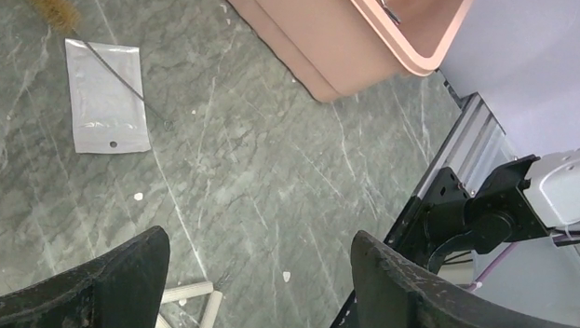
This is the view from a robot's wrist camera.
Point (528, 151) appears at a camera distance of 709 millimetres.
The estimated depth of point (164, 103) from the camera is 365 millimetres.
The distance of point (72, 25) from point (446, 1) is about 385 millimetres.
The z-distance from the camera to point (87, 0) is 350 millimetres.
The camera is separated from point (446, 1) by 464 millimetres.
